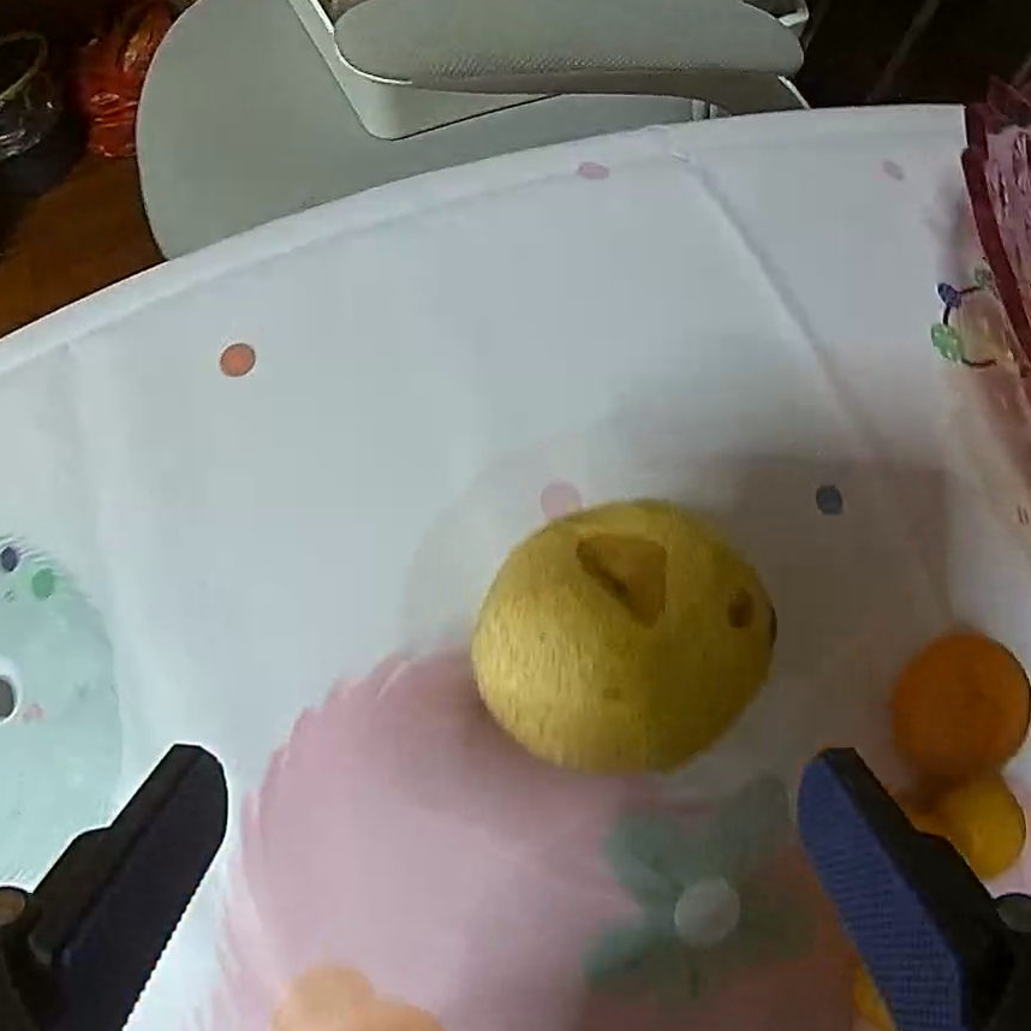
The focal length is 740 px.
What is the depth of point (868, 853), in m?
0.084
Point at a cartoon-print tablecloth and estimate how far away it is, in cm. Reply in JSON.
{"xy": [387, 410], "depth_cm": 22.8}
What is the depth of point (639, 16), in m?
0.268
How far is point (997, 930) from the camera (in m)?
0.062
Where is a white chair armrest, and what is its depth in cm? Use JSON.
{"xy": [570, 39], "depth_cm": 25.5}
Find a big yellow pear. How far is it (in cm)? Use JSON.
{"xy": [621, 635], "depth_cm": 15.5}
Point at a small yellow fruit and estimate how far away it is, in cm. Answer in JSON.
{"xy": [983, 820], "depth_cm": 18.0}
